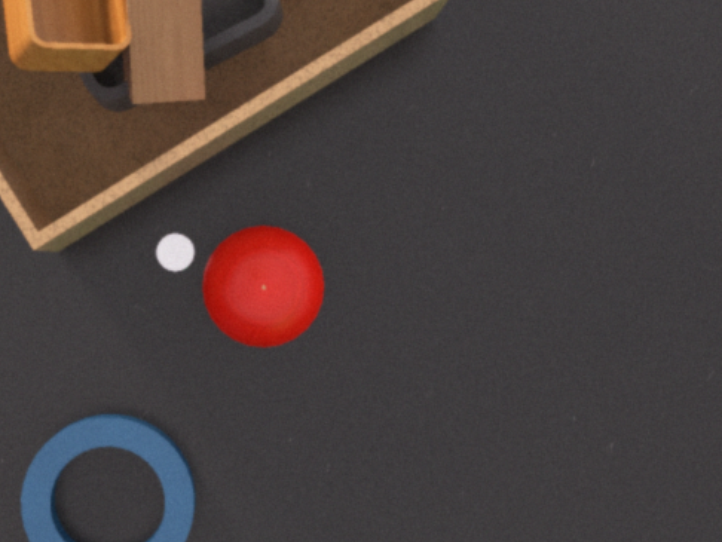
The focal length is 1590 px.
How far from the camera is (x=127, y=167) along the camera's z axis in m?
1.066

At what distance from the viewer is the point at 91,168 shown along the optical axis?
3.491 feet

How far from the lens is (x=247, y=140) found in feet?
3.525

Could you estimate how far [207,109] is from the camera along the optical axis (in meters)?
1.069

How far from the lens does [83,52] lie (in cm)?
92.7

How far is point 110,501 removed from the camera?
1.069 meters

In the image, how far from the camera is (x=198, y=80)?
3.146 ft

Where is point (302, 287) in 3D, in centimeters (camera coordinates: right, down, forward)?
(-3.7, 1.0, 101.1)

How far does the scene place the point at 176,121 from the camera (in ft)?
3.504

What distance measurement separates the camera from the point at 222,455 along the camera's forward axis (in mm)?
1074
